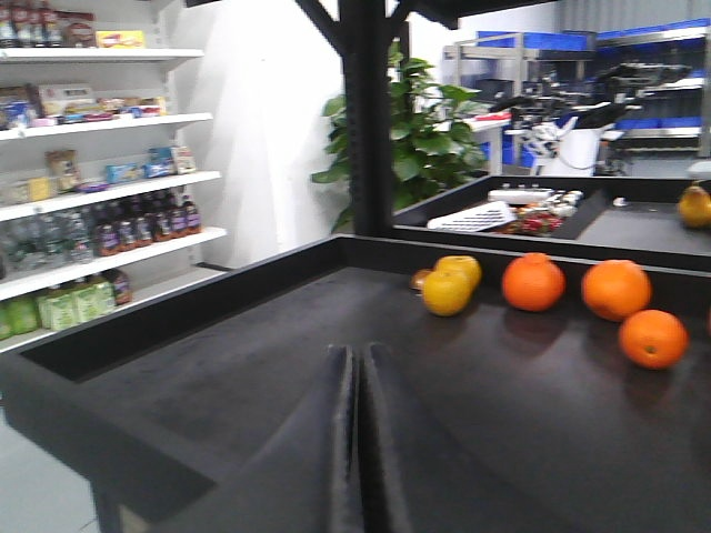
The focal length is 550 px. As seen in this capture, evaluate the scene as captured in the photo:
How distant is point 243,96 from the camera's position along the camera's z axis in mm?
2766

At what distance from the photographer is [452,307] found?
905mm

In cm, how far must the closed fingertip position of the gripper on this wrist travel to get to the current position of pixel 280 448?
4.4

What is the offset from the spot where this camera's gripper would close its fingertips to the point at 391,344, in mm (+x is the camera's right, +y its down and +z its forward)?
(55, 115, 713)

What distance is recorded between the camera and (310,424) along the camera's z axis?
0.273 ft

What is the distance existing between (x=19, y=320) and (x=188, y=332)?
71.36 inches

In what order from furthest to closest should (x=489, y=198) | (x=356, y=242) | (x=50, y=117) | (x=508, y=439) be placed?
1. (x=50, y=117)
2. (x=489, y=198)
3. (x=356, y=242)
4. (x=508, y=439)

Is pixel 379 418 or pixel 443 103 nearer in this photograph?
pixel 379 418

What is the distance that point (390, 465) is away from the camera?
0.073m

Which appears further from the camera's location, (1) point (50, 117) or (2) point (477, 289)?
(1) point (50, 117)

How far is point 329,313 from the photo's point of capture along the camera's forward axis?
3.188ft

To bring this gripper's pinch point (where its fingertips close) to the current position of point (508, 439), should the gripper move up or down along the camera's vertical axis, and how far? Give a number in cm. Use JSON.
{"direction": "down", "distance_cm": 17.4}

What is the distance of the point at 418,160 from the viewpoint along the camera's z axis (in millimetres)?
2577

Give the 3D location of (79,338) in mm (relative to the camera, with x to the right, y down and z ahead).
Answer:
(-392, 126, 788)

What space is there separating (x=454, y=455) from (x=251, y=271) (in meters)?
0.978

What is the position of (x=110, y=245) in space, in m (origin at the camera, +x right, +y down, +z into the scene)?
(-1.112, -0.016, 2.510)

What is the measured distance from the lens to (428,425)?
0.279 ft

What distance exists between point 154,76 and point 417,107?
4.458ft

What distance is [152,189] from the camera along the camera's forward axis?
2.589 metres

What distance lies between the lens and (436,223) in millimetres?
1489

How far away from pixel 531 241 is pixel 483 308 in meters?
0.215

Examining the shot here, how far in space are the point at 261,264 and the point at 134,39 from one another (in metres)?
1.907

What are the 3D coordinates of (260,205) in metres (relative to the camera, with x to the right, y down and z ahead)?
(-0.500, -0.230, 2.893)

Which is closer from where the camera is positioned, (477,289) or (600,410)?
(600,410)

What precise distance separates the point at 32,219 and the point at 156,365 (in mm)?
1935

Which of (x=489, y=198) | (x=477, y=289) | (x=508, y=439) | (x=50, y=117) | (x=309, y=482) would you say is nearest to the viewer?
(x=309, y=482)

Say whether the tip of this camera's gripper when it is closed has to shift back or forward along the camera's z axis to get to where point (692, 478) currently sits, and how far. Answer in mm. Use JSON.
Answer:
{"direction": "forward", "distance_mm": 395}
